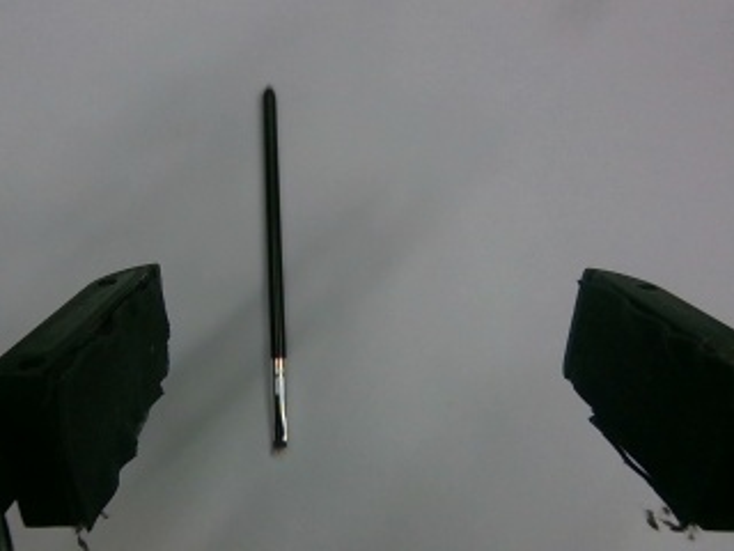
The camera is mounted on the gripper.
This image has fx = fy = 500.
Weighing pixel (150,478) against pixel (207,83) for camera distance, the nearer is pixel (150,478).
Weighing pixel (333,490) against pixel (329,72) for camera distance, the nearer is pixel (333,490).
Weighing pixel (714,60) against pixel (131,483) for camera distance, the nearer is pixel (131,483).
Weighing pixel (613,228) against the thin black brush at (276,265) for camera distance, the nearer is the thin black brush at (276,265).
